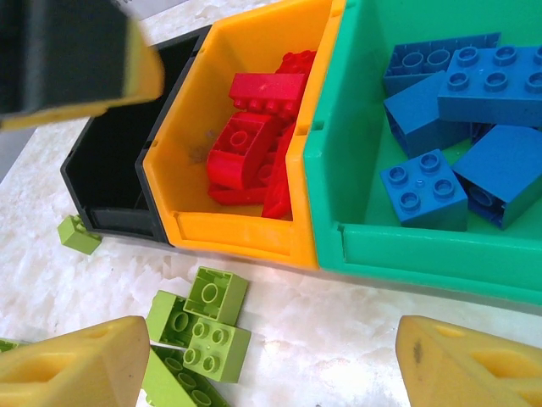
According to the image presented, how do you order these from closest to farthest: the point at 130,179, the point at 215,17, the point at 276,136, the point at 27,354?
the point at 27,354
the point at 276,136
the point at 130,179
the point at 215,17

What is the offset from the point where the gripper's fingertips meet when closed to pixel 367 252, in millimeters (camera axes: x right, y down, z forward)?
(47, -13, 69)

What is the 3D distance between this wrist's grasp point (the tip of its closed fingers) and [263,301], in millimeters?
134

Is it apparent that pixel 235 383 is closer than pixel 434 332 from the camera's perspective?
No

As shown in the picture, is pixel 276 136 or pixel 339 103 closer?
pixel 339 103

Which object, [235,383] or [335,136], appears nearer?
[335,136]

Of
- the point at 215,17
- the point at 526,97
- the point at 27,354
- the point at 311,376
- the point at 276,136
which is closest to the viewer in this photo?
the point at 27,354

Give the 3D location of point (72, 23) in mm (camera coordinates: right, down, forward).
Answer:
(-73, -67, 121)

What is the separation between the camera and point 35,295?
36.6 cm

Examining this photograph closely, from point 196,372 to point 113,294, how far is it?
0.132 metres

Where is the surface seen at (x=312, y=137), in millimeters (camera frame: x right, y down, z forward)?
(20, -33, 159)

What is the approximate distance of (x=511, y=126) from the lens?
16.2 centimetres

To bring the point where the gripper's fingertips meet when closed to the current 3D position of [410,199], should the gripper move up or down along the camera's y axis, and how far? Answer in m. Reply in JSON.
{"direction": "up", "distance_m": 0.039}

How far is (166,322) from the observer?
0.217m

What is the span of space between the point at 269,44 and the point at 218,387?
25.3cm

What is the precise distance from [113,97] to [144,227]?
0.144 meters

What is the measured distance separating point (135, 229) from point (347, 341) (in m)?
0.185

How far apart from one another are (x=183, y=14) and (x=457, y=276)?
55.6 cm

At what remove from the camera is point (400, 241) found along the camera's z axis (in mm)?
152

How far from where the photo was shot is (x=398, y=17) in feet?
0.698

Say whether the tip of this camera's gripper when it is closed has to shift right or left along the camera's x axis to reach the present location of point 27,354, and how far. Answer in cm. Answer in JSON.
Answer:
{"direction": "left", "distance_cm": 5.2}

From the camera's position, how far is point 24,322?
35.1cm

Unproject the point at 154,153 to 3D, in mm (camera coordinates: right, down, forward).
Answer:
(-79, -37, 225)

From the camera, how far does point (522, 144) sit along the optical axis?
0.508ft

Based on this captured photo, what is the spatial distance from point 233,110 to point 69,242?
21.1cm

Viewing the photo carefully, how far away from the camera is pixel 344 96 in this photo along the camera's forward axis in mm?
173

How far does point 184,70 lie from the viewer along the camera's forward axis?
0.262 metres
